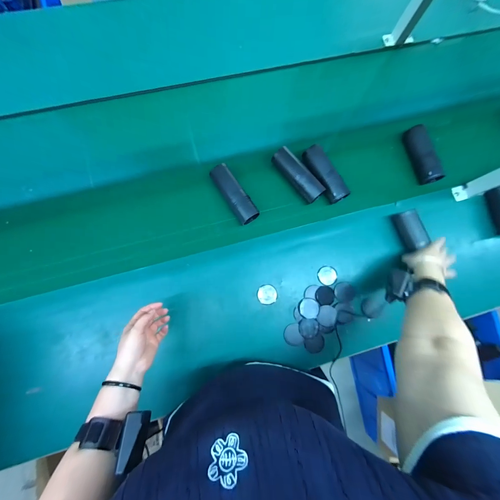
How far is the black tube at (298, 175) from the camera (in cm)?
61.2
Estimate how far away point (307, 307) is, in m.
0.57
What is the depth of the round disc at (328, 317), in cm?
56.4
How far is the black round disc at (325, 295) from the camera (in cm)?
57.9
